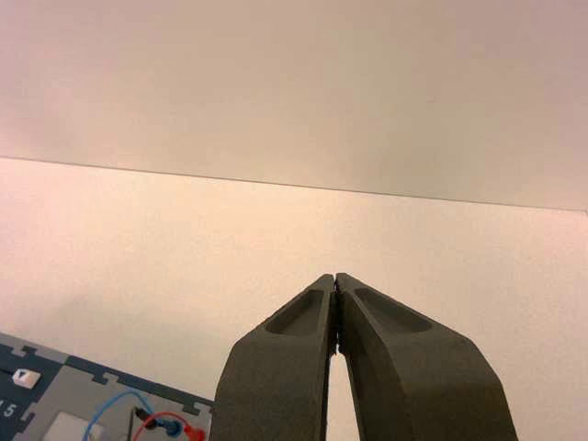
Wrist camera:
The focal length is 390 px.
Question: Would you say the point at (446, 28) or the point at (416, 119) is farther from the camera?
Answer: The point at (416, 119).

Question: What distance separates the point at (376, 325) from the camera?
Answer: 9.1 cm.

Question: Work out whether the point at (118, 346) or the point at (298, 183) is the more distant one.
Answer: The point at (298, 183).

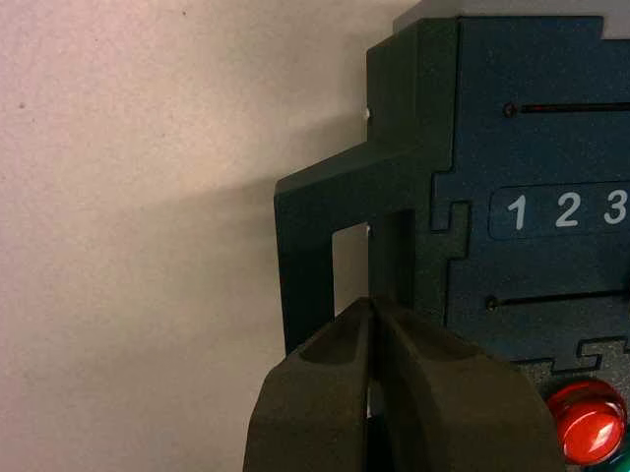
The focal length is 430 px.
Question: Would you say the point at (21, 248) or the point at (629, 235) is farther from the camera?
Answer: The point at (21, 248).

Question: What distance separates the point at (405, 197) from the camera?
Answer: 10.3 cm.

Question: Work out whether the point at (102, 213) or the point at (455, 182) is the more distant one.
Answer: The point at (102, 213).

